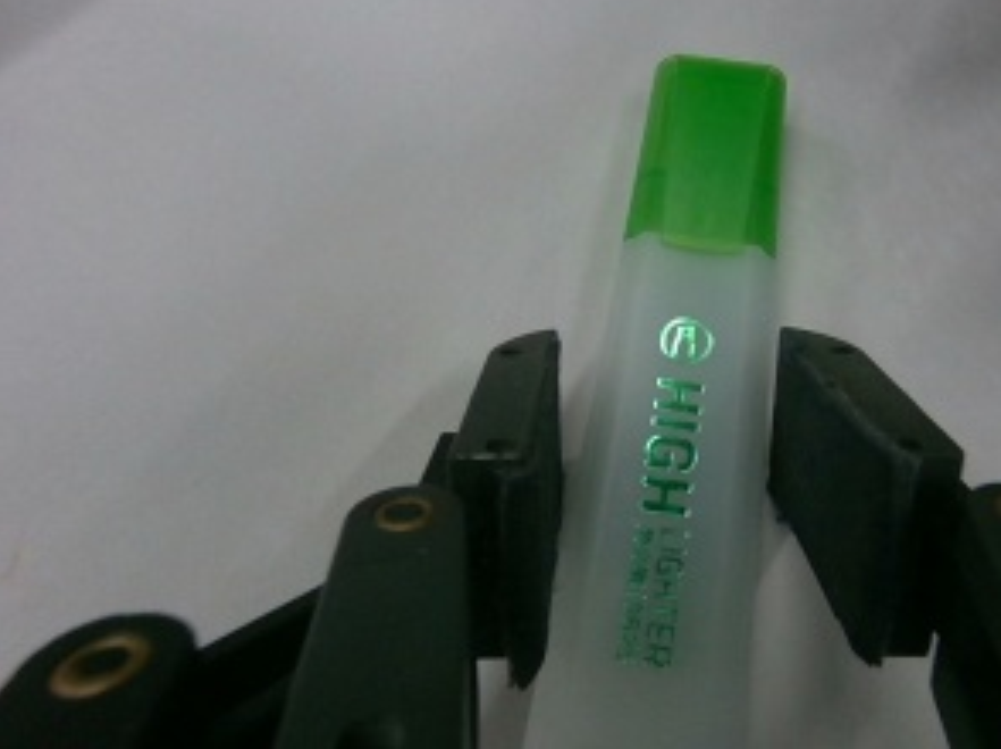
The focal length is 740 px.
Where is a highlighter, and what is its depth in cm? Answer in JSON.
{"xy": [641, 689], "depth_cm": 8.7}
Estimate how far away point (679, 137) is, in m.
0.123
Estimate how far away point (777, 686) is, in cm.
10.1
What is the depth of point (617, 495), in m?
0.096
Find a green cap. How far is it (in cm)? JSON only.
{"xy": [706, 182], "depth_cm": 11.9}
